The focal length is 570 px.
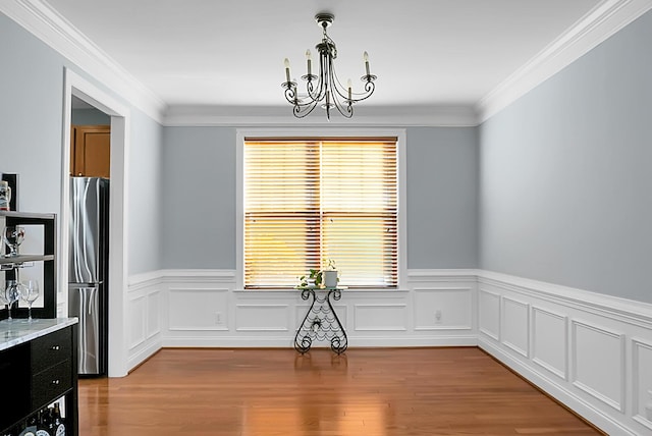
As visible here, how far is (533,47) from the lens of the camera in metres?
4.28

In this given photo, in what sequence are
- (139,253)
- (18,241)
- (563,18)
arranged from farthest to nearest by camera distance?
(139,253) → (563,18) → (18,241)

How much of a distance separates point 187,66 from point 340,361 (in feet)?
10.2

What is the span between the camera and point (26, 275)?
3398 mm

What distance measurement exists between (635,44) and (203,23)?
2.68m

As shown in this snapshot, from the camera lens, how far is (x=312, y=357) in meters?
5.83

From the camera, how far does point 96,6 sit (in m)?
3.47

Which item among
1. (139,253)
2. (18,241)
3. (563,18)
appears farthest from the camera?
(139,253)

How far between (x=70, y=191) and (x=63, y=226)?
1090 millimetres

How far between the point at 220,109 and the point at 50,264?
3.39m

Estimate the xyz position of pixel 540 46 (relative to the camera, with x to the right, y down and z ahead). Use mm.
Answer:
(1605, -1284, 4242)

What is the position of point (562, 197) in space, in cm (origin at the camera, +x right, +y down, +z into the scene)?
(175, -15, 419)

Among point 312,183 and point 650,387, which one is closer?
point 650,387

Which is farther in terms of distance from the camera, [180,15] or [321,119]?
[321,119]

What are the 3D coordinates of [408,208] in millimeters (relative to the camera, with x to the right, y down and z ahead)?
(918, -108, 6348)

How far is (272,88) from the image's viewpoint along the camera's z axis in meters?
5.45

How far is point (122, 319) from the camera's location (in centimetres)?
502

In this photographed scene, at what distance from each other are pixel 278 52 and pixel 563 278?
2.74 meters

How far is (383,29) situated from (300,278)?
10.5 ft

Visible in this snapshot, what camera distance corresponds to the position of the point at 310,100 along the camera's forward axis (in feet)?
19.3

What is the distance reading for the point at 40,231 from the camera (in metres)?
3.54

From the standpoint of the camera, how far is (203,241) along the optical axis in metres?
6.34

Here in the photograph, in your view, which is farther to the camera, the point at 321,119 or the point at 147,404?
the point at 321,119
